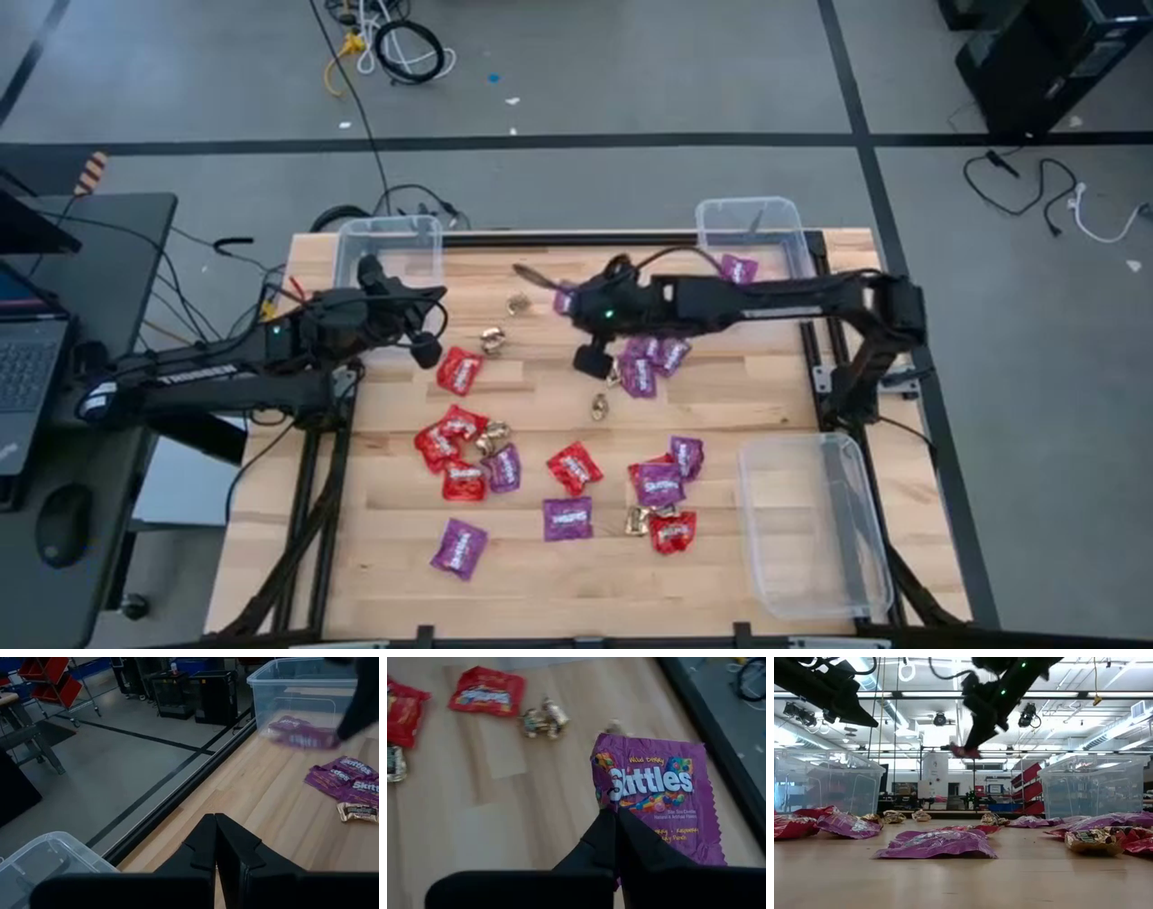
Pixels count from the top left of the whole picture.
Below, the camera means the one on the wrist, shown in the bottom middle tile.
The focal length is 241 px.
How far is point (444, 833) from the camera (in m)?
0.238
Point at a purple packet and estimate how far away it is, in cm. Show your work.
Position in the image: (657, 799)
Opposite edges: (595, 791), (713, 804)
Apparent size = √((713 − 595)² + (804 − 791)²) = 119 px
Physical size ≈ 6.0 cm
Depth = focal length × physical size ÷ apparent size = 241 × 6.0 ÷ 119 = 12.2 cm
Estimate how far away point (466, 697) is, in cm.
29.5
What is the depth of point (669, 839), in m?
0.111
